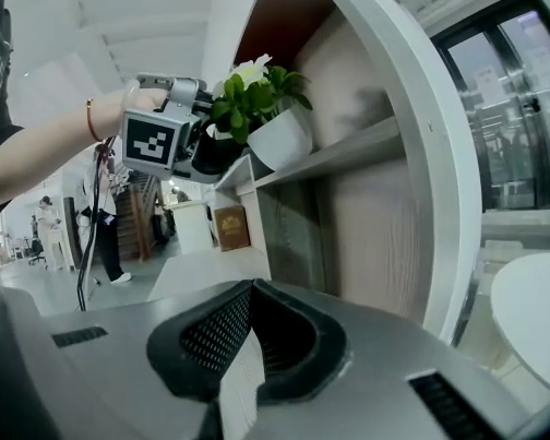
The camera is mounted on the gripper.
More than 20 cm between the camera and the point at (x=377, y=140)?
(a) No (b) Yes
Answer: a
